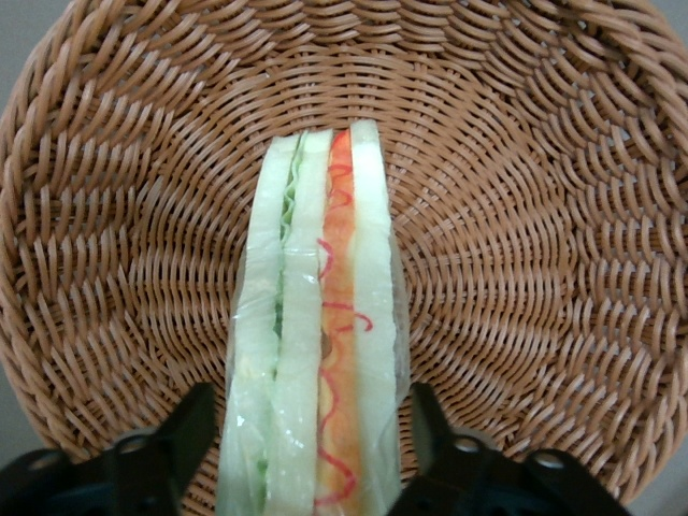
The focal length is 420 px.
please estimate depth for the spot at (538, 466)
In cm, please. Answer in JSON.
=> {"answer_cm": 9.9}
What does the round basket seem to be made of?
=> Woven wicker or rattan
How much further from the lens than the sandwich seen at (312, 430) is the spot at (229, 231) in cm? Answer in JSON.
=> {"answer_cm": 9.5}
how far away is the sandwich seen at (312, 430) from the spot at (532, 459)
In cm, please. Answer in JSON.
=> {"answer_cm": 5.5}
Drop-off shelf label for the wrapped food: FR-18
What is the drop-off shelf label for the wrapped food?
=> FR-18
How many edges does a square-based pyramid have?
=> Eight edges
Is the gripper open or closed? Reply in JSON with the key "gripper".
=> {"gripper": "open"}
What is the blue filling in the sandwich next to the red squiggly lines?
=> The filling by the red squiggly lines isn't blue; it's orange.
